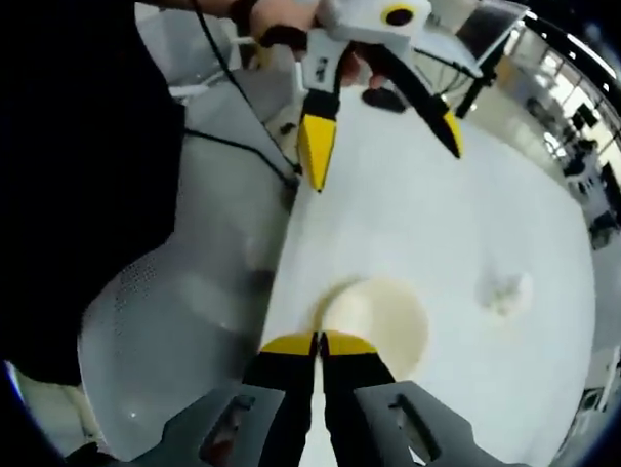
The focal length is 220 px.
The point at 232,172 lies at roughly 0.214 metres from the camera.
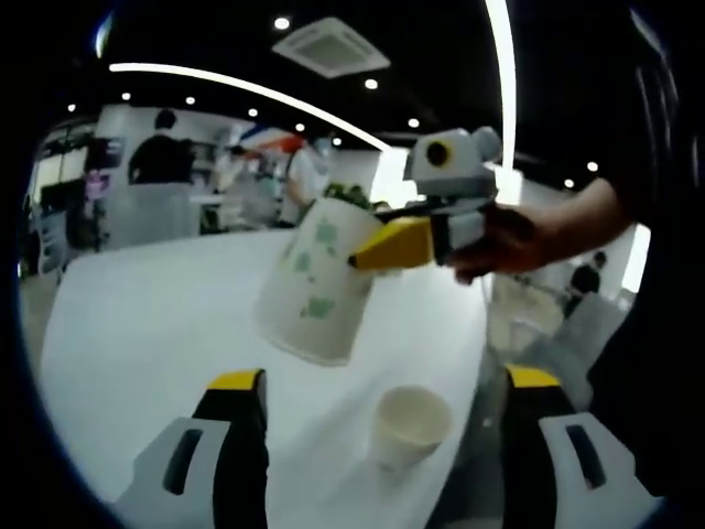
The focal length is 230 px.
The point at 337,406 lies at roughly 0.293 metres from the camera.
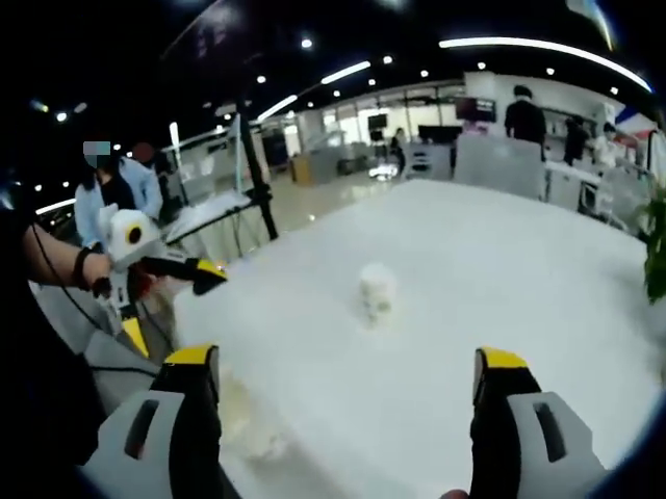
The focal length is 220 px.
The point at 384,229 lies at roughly 0.604 metres from the camera.
